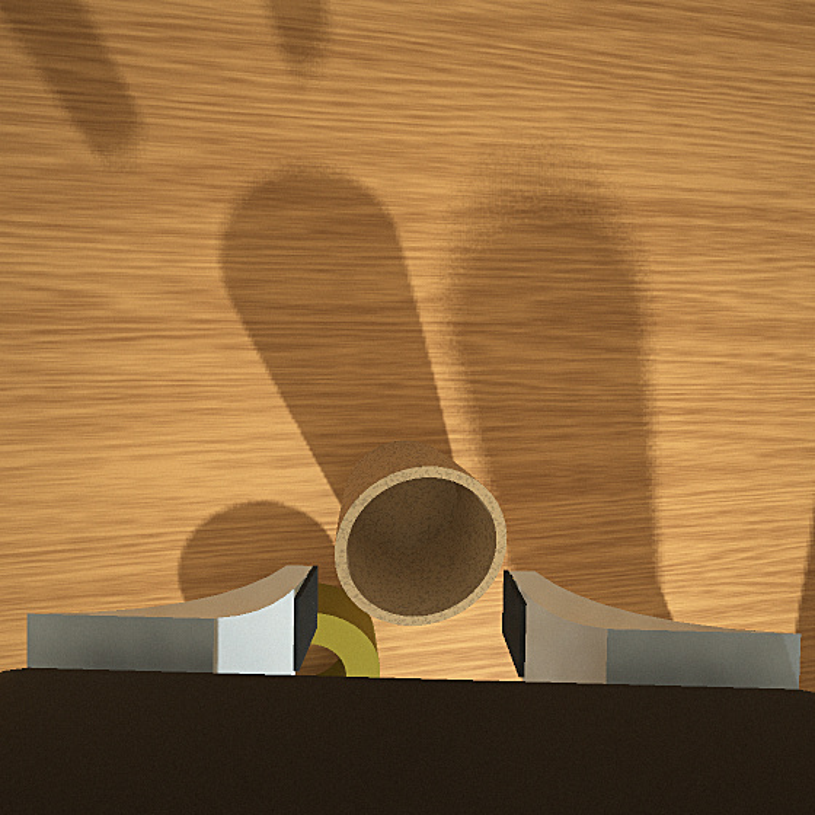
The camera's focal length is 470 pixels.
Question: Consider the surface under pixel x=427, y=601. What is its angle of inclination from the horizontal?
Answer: 86°.

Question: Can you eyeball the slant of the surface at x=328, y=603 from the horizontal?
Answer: 90°.

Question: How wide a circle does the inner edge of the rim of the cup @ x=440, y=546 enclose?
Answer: 1.9 inches.

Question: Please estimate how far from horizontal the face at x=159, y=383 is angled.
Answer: 0°.

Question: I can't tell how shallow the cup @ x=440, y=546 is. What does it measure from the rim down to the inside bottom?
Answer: 1.4 inches.

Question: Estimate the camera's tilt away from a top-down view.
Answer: 16°.

